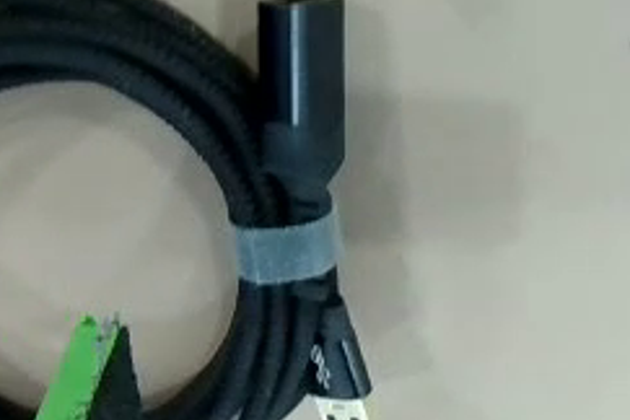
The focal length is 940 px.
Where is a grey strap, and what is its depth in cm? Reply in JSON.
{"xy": [278, 255], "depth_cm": 16.3}
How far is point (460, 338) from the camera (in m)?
0.20
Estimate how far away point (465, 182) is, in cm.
18.5
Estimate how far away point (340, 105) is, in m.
0.17
